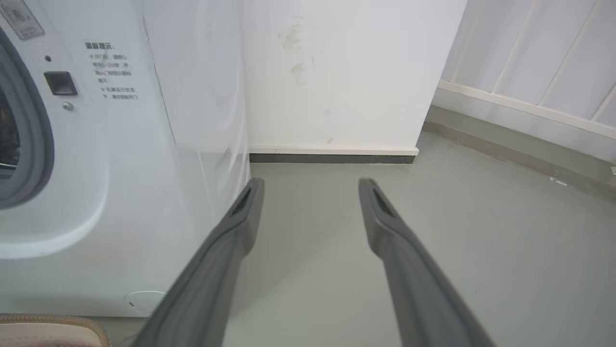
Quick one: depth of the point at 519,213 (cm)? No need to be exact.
roughly 83 cm

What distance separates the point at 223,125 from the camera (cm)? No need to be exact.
roughly 46 cm

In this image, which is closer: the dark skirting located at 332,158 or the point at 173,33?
the point at 173,33

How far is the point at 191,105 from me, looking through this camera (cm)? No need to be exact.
roughly 29 cm

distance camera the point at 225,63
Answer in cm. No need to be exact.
roughly 47 cm

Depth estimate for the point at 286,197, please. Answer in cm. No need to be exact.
roughly 83 cm

